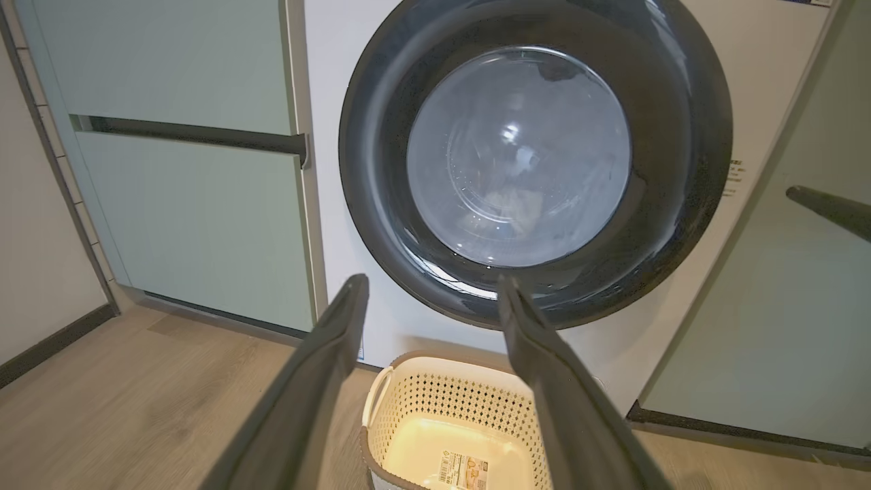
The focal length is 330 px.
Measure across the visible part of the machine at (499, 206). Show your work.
Real size ≈ 59.6 cm
Endpoints: (320, 206), (742, 206)
Apparent size = 742 − 320 = 422 px
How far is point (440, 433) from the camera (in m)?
0.608
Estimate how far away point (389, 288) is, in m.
0.598
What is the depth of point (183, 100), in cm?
53.6
